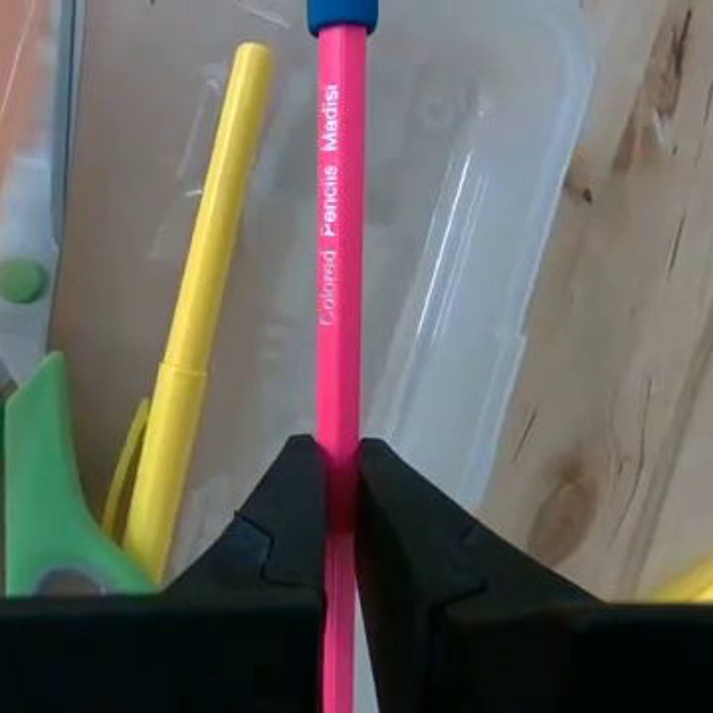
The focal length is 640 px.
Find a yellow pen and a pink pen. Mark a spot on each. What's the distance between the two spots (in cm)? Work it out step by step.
Yellow pen: at (181, 373), depth ~ 14.8 cm
Pink pen: at (335, 131), depth ~ 9.3 cm
Offset in the image plane ~ 4.8 cm
Depth offset = 14.8 - 9.3 = 5.5 cm
Distance = sqrt(offset in the image plane**2 + depth offset**2) = sqrt(4.8**2 + 5.5**2) = 7.3 cm
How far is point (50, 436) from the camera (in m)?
0.143
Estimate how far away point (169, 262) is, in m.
0.154
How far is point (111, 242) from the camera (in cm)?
15.1
